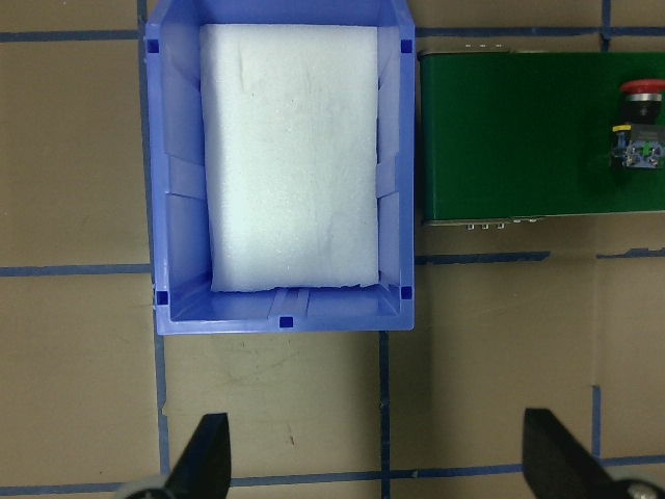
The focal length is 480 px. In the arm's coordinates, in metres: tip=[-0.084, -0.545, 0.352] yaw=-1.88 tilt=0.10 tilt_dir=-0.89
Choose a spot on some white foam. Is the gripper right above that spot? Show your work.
White foam: pixel (289, 93)
Going straight down, the gripper lands at: (337, 316)
Gap right in the picture ≈ -0.039 m
Gap up in the picture ≈ 0.204 m
Picture right, in the arm's axes = (cos(yaw), sin(yaw)) = (cos(-1.88), sin(-1.88)) = (-0.304, -0.953)
Picture up, in the arm's axes = (-sin(yaw), cos(yaw)) = (0.953, -0.304)
Move = gap right × picture right + gap up × picture up = -0.039 × (-0.304, -0.953) + 0.204 × (0.953, -0.304) = (0.206, -0.025) m
New position = tip + move = (-0.084, -0.545) + (0.206, -0.025) = (0.122, -0.570) m
Length of the move = √(0.206² + (-0.025)²) = 0.208 m
Lined up (within 0.02 m)? 0.208 ≥ 0.02, so no
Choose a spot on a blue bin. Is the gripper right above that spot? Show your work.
Blue bin: pixel (188, 309)
Going straight down, the gripper lands at: (337, 316)
Gap right in the picture ≈ -0.125 m
Gap up in the picture ≈ 0.004 m
Picture right, in the arm's axes = (cos(yaw), sin(yaw)) = (cos(-1.88), sin(-1.88)) = (-0.304, -0.953)
Picture up, in the arm's axes = (-sin(yaw), cos(yaw)) = (0.953, -0.304)
Move = gap right × picture right + gap up × picture up = -0.125 × (-0.304, -0.953) + 0.004 × (0.953, -0.304) = (0.042, 0.118) m
New position = tip + move = (-0.084, -0.545) + (0.042, 0.118) = (-0.042, -0.427) m
Length of the move = √(0.042² + 0.118²) = 0.125 m
Lined up (within 0.02 m)? 0.125 ≥ 0.02, so no
